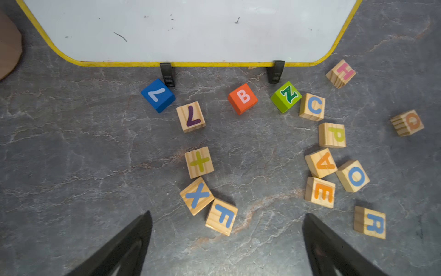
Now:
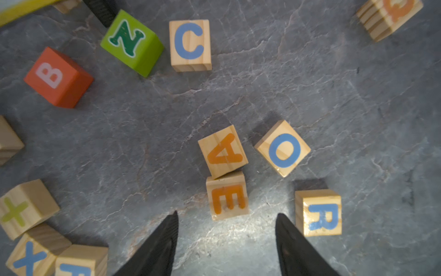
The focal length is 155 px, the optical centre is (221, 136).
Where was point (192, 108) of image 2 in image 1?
[303, 138]
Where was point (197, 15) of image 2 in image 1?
[313, 93]
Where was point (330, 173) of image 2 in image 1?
[375, 201]
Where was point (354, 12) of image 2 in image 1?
[389, 118]
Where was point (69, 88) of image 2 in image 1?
[249, 105]
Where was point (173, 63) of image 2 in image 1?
[305, 112]
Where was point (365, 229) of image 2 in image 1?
[395, 246]
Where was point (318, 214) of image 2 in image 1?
[372, 221]
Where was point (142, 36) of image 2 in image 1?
[296, 95]
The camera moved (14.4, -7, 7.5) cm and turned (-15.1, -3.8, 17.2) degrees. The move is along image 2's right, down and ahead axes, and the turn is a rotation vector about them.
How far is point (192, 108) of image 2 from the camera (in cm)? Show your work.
Match in image 1: (303, 138)
Lens distortion: small
With the camera's turn undone = (303, 138) rotated by (15.1, 3.8, -17.2) degrees = (312, 67)
Shift in x = 312 − 192 = 120 px
Pixels from centre = 312 − 221 = 91 px
Depth = (focal length × move right − pixels from centre × move ahead) ÷ shift = (155 × 14.4 − 91 × 7.5) ÷ 120 = (2232 − 682.5) ÷ 120 = 1549.5 ÷ 120 = 12.9 cm
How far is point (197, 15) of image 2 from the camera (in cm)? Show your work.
Match in image 1: (313, 93)
Lens distortion: small, but non-square pixels can throw off triangulation
Estimated depth ≈ 12.7 cm
